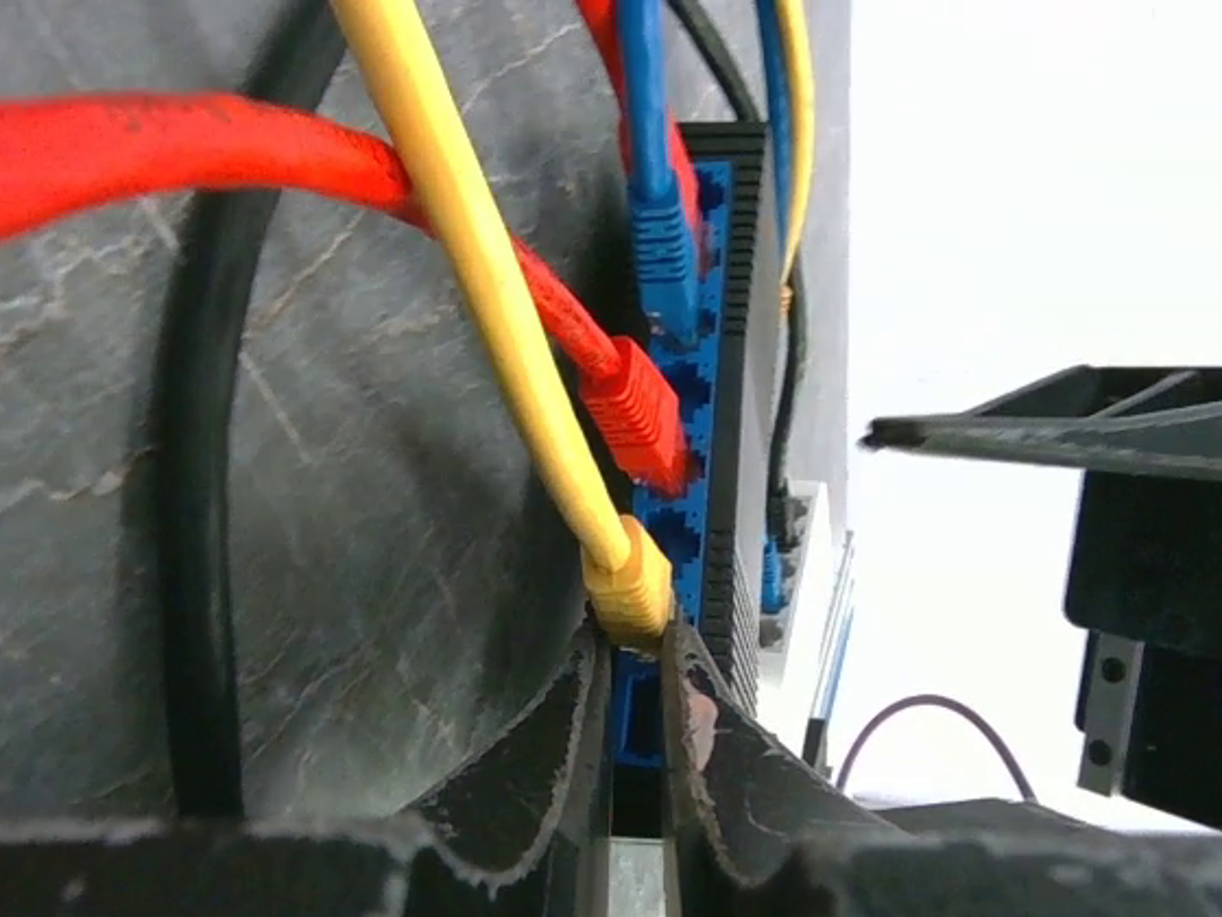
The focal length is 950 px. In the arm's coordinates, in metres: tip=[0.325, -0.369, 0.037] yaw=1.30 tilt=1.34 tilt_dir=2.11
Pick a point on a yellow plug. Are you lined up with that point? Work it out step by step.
Yellow plug: pixel (629, 590)
Going straight down, the gripper lands at: (475, 633)
Gap right in the image ≈ -0.019 m, after correcting for the viewing angle (in raw pixels, the point is right of the landing spot)
Gap up in the image ≈ 0.012 m
Image right, in the arm's axes = (cos(yaw), sin(yaw)) = (cos(1.30), sin(1.30)) = (0.267, 0.964)
Image up, in the arm's axes = (-sin(yaw), cos(yaw)) = (-0.964, 0.267)
Move = gap right × image right + gap up × image up = -0.019 × (0.267, 0.964) + 0.012 × (-0.964, 0.267) = (-0.017, -0.015) m
Goal = tip + move = (0.325, -0.369) + (-0.017, -0.015) = (0.308, -0.384) m
Distance to move = √((-0.017)² + (-0.015)²) = 0.023 m
Lined up (within 0.02 m)? 0.023 ≥ 0.02, so no
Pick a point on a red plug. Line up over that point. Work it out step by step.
Red plug: pixel (629, 398)
Going straight down, the gripper lands at: (475, 633)
Gap right in the image ≈ -0.009 m, after correcting for the viewing angle (in raw pixels, the point is right of the landing spot)
Gap up in the image ≈ 0.039 m
Image right, in the arm's axes = (cos(yaw), sin(yaw)) = (cos(1.30), sin(1.30)) = (0.267, 0.964)
Image up, in the arm's axes = (-sin(yaw), cos(yaw)) = (-0.964, 0.267)
Move = gap right × image right + gap up × image up = -0.009 × (0.267, 0.964) + 0.039 × (-0.964, 0.267) = (-0.040, 0.002) m
Goal = tip + move = (0.325, -0.369) + (-0.040, 0.002) = (0.285, -0.367) m
Distance to move = √((-0.040)² + 0.002²) = 0.040 m
Lined up already (within 0.02 m)? 0.040 ≥ 0.02, so no
